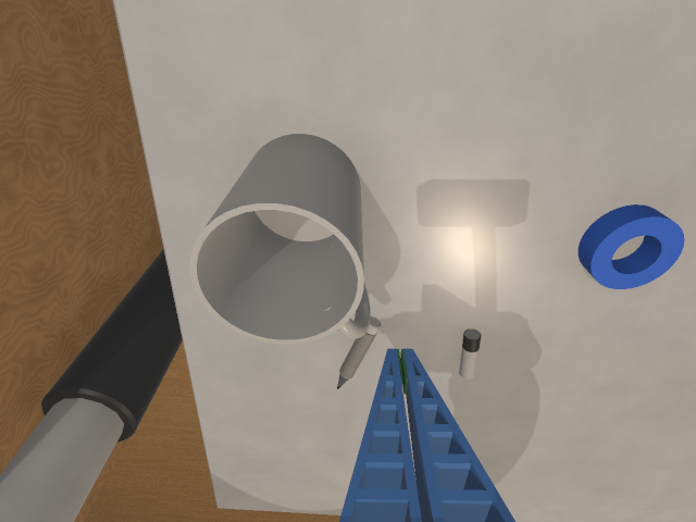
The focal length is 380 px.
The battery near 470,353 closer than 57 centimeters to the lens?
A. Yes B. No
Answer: A.
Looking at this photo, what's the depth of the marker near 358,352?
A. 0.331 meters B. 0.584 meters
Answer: A.
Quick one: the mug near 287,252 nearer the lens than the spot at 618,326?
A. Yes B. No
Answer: A.
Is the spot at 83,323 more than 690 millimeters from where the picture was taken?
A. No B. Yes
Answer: A.
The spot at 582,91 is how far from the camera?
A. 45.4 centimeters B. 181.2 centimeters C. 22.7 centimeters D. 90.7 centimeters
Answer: C.
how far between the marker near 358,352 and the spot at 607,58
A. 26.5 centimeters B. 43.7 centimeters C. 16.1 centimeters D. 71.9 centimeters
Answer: A.
